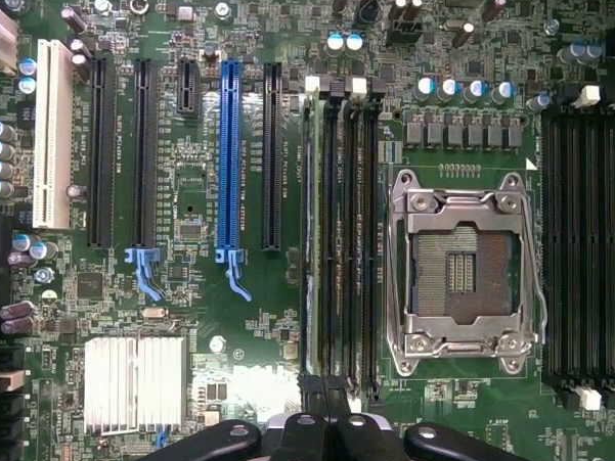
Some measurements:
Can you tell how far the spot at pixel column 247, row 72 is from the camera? 202 mm
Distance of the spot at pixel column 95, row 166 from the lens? 188 mm
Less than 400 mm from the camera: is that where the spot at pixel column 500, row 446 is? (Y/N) Y
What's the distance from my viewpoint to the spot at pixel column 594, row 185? 210 mm
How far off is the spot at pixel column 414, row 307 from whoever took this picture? 200 mm
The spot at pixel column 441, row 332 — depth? 198 mm
